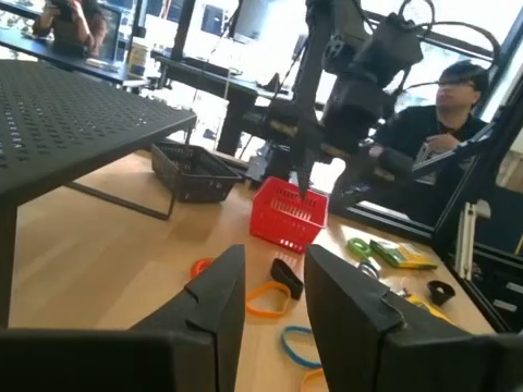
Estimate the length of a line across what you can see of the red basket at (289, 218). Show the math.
Physical size ≈ 10.4 cm
Opposite edges: (252, 202), (321, 227)
Apparent size = √((321 - 252)² + (227 - 202)²) = 73 px
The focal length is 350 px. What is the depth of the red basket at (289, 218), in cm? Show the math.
Distance = focal length · physical size / apparent size = 350 · 10.4 / 73 = 49.9 cm
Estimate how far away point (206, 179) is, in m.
0.57
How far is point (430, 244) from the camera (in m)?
0.73
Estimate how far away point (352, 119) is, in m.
0.42
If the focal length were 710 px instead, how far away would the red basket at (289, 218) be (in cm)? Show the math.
Distance = focal length · physical size / apparent size = 710 · 10.4 / 73 = 101.2 cm
